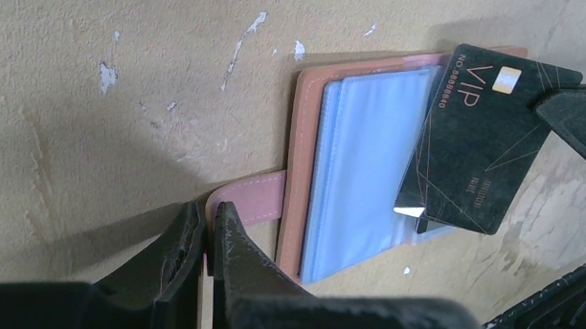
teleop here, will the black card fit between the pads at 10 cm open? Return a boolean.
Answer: True
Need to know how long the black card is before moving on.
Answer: 8.5 cm
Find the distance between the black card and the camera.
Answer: 18.9 cm
